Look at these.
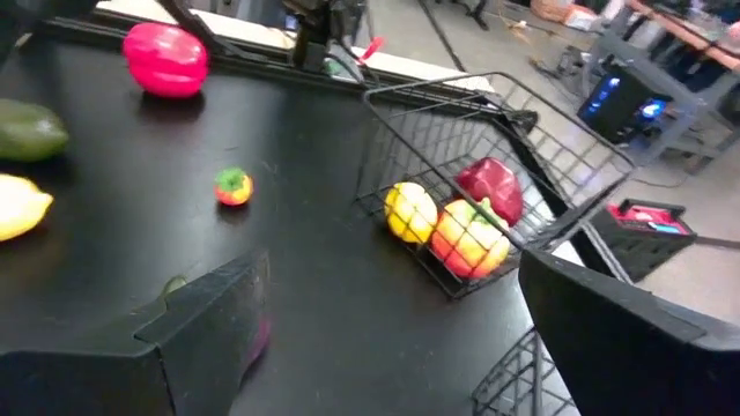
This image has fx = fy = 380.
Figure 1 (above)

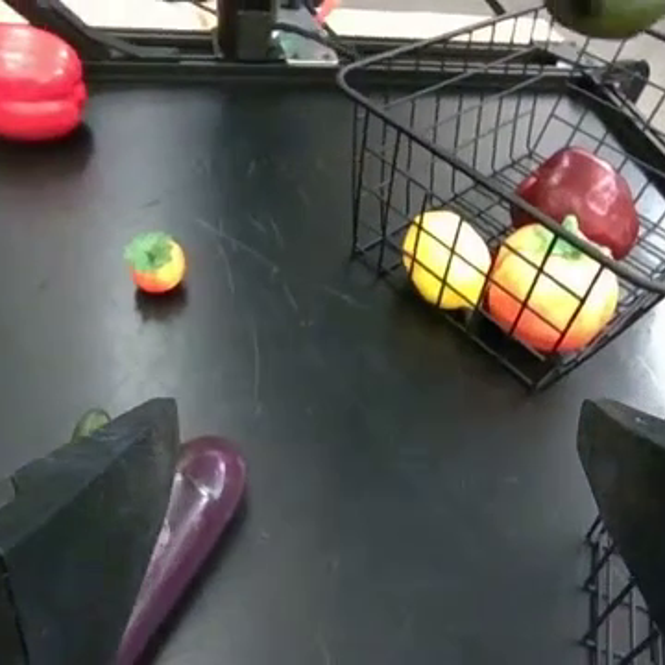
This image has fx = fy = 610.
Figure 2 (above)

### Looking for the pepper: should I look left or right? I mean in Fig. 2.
left

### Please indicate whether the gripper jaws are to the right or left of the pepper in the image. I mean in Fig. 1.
left

